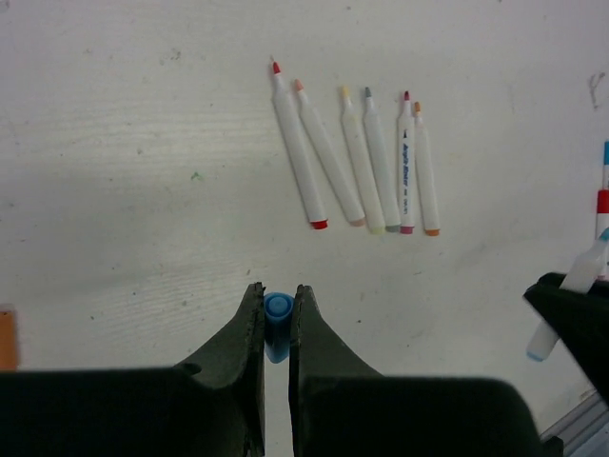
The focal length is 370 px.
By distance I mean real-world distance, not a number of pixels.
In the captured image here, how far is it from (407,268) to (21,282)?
265mm

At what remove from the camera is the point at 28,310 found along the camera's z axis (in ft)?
0.606

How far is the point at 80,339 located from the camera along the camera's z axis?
7.80 inches

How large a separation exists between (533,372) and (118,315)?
47.6 cm

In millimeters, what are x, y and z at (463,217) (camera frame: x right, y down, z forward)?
(145, -13, 349)

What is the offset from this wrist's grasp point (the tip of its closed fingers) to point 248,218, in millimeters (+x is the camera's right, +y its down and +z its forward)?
(-31, -33, 91)

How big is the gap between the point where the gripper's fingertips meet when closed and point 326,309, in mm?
138

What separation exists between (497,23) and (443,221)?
0.190 m

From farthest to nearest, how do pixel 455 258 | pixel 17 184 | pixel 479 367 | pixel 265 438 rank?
1. pixel 479 367
2. pixel 455 258
3. pixel 17 184
4. pixel 265 438

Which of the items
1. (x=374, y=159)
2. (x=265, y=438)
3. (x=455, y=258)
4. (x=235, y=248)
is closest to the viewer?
(x=265, y=438)

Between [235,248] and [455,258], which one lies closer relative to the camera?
[235,248]

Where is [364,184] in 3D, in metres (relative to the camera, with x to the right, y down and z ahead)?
(0.040, -0.035, 0.276)

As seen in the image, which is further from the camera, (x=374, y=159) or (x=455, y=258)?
(x=455, y=258)

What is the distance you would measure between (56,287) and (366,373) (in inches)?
7.28

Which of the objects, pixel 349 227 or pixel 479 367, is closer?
pixel 349 227

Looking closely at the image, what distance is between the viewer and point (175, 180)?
0.213 metres

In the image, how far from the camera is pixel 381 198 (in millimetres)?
288

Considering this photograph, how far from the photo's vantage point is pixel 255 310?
0.371 ft

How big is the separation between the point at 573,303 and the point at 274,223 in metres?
0.185

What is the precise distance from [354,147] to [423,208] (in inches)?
3.58

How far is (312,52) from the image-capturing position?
0.247 meters

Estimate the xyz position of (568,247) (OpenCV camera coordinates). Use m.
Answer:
(0.324, 0.020, 0.460)

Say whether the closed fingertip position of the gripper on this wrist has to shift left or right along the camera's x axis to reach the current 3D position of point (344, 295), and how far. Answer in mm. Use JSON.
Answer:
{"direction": "right", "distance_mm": 35}

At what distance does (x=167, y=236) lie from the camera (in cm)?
21.5

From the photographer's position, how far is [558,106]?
0.409 meters

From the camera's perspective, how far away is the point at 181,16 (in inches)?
8.01

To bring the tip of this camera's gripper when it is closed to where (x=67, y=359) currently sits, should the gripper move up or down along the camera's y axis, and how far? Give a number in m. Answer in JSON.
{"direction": "down", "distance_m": 0.044}
